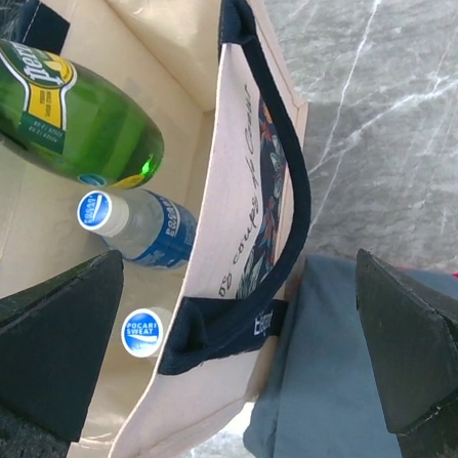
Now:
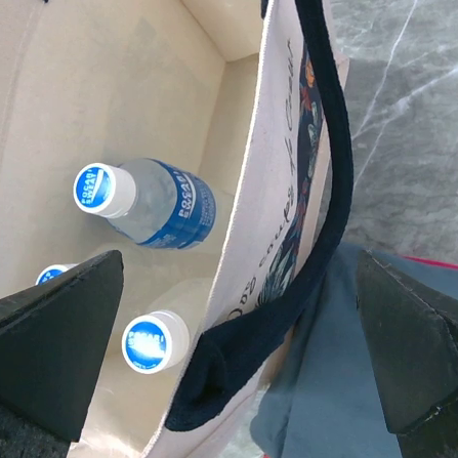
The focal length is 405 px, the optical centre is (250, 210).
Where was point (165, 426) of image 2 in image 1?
[158, 373]
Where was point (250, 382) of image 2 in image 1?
[238, 384]
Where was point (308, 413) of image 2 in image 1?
[294, 413]
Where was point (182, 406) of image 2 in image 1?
[171, 352]
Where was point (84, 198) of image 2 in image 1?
[86, 218]
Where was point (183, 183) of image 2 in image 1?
[169, 207]
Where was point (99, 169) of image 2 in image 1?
[99, 194]
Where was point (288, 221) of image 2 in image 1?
[255, 227]
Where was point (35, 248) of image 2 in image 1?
[44, 265]
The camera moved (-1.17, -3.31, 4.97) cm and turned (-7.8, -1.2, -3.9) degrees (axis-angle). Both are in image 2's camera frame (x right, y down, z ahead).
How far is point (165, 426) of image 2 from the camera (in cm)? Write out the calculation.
Match in image 1: (158, 373)
Lens distortion: small
Corrected for the turn = (158, 373) rotated by (7.8, 1.2, 3.9) degrees = (162, 305)
Disparity in y = 305 - 426 = -121 px
Pixels from centre = 305 - 210 = 95 px
Depth = (focal length · move down - pixels from centre · move ahead) / disparity = (405 · (-3.31) - 95 · 4.97) / (-121) = (-1340.55 - 472.15) / (-121) = -1812.7 / (-121) = 15.0 cm
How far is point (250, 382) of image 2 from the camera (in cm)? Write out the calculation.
Match in image 1: (238, 384)
Lens distortion: small
Corrected for the turn = (238, 384) rotated by (7.8, 1.2, 3.9) degrees = (237, 321)
Disparity in y = 321 - 382 = -61 px
Pixels from centre = 321 - 210 = 111 px
Depth = (focal length · move down - pixels from centre · move ahead) / disparity = (405 · (-3.31) - 111 · 4.97) / (-61) = (-1340.55 - 551.67) / (-61) = -1892.22 / (-61) = 31.0 cm
